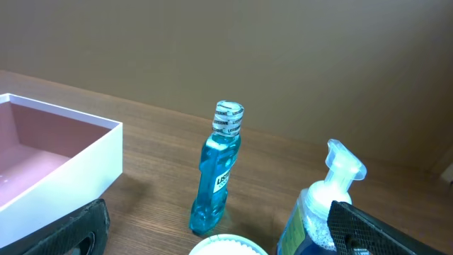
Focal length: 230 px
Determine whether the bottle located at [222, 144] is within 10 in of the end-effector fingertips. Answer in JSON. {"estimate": true}
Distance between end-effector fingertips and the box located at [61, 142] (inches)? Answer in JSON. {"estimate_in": 15.0}
